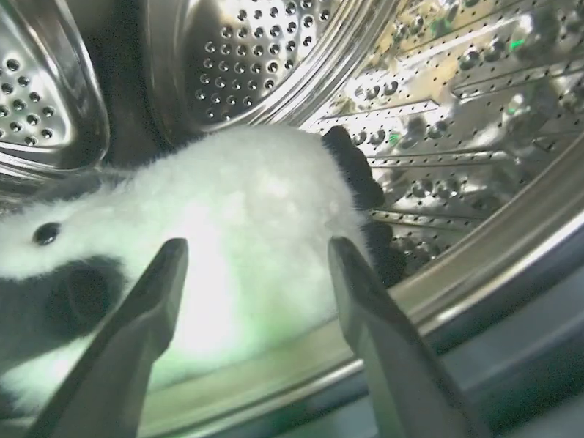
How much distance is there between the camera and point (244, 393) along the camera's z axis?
0.383 ft

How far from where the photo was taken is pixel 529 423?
8.9cm

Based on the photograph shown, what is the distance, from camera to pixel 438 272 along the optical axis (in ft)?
0.413

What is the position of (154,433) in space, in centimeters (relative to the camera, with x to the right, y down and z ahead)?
(-4.4, 6.9, 10.9)

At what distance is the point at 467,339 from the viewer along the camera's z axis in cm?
10.8

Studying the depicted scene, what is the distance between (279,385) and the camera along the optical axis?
116 mm

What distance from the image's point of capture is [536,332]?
0.318 ft

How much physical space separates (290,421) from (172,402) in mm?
40

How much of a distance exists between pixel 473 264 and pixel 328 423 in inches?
2.65

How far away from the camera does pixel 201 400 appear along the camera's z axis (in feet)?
0.383

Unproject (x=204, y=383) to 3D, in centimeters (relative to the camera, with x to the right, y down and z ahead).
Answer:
(-3.1, 5.8, 12.2)

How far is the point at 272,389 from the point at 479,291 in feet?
0.233

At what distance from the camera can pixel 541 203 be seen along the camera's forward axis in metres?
0.114

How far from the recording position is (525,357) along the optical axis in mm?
96

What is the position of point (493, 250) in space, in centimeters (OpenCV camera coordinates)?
(6.3, 1.0, 11.6)
